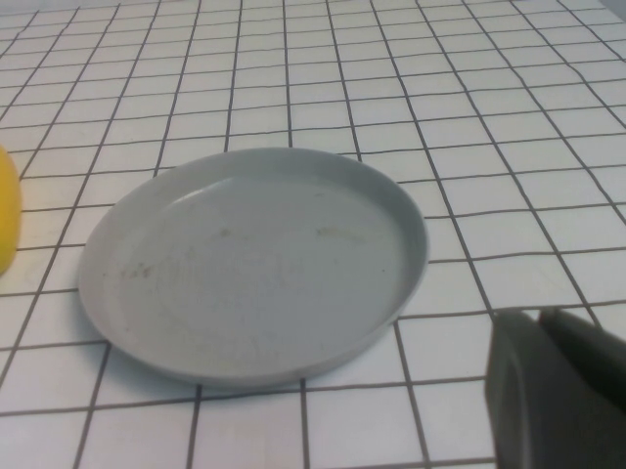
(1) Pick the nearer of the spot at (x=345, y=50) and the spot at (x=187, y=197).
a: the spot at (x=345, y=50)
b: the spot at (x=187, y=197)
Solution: b
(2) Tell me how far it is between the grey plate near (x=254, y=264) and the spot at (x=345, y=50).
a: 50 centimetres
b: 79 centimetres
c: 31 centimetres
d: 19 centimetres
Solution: c
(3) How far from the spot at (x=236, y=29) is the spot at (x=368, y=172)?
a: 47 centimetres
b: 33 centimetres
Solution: b
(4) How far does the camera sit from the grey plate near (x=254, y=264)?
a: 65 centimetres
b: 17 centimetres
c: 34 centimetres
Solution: c
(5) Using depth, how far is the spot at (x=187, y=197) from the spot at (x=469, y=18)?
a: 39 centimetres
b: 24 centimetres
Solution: a
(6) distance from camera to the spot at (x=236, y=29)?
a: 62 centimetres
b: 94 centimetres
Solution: a
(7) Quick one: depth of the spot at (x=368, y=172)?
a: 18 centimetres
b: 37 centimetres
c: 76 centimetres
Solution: b
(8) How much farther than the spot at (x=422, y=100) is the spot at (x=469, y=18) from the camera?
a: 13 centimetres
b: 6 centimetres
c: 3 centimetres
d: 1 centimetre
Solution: a
